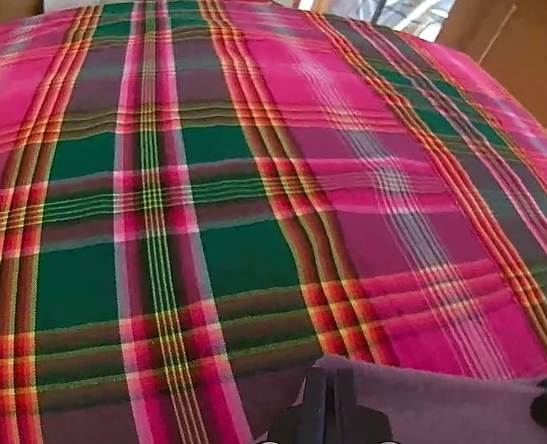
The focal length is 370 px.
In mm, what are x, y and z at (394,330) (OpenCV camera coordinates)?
(53, 47, 149)

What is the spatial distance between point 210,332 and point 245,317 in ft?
0.050

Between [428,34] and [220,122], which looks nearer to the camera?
[220,122]

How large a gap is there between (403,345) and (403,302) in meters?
0.022

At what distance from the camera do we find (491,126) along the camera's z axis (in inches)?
13.27

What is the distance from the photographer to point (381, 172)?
21.9 cm

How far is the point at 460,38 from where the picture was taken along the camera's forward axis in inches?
60.51

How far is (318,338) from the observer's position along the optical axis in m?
0.140

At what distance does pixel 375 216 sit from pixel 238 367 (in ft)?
0.364

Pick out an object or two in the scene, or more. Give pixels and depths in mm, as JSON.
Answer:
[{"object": "plain purple garment", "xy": [462, 428], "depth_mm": 115}]

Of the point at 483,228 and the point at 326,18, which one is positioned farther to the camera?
the point at 326,18

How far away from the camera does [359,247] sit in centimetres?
17.7

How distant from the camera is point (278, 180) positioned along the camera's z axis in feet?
0.640

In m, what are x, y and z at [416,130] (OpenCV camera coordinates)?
(0.111, -0.077, 0.274)

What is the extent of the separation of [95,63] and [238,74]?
4.67 inches

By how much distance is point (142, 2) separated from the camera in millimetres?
365

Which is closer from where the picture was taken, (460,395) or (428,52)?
(460,395)

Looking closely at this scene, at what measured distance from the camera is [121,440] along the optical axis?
0.333 ft
